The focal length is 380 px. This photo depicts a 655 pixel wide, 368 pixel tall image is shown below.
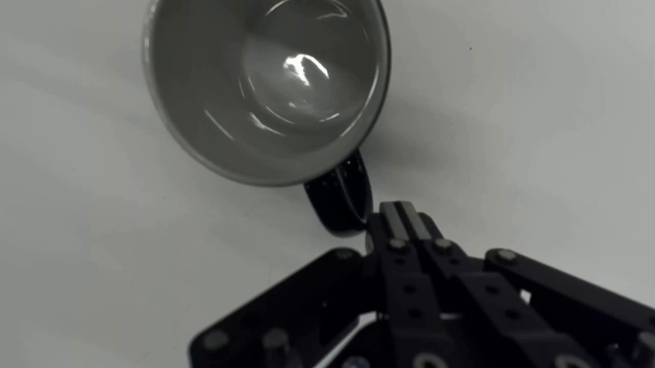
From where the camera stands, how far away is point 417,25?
19.8 cm

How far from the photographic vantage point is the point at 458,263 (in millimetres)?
120

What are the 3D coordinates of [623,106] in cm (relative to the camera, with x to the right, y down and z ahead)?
(15.4, -4.1, 19.5)

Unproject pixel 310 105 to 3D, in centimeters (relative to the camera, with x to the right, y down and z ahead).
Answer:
(-1.0, -4.5, 21.3)

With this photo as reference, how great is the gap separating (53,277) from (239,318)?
285 mm

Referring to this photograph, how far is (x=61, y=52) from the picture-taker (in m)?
0.235

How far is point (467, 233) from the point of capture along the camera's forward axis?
23.0cm

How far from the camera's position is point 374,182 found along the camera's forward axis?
22.9 cm

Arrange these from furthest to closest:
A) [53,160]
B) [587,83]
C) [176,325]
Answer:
[176,325]
[53,160]
[587,83]

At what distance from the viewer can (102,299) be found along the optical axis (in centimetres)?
29.4

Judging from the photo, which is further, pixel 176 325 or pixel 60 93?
pixel 176 325

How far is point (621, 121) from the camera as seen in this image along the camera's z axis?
0.198 meters

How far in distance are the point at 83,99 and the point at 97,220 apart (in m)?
0.086

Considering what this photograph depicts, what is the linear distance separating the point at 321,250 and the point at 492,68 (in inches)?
5.83

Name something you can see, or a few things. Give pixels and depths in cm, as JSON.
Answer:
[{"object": "mug", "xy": [266, 102], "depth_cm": 21.1}]

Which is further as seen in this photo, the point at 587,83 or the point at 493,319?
the point at 587,83

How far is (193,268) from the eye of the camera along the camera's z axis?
0.887 ft

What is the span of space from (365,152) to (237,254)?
0.379 feet
